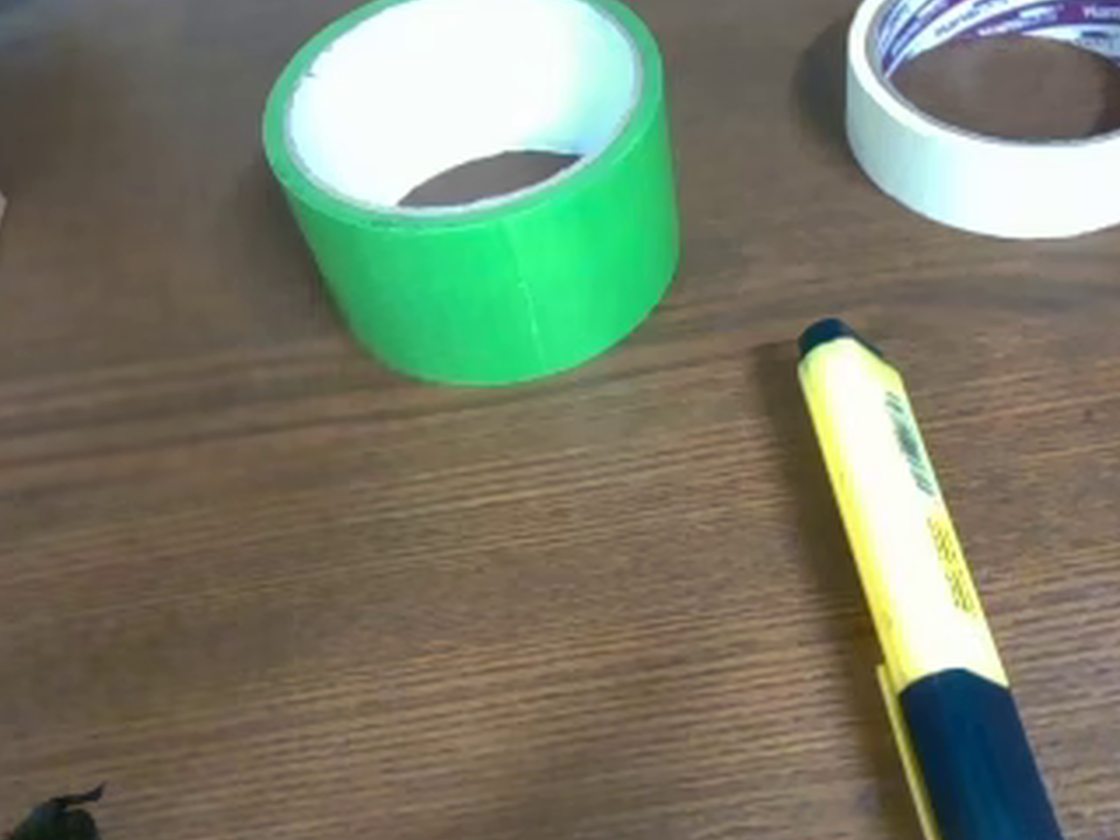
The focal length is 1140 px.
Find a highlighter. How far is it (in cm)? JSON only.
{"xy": [953, 715], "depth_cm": 18.6}
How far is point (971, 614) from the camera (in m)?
0.20
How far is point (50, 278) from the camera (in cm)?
30.2
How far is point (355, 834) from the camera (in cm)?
20.9
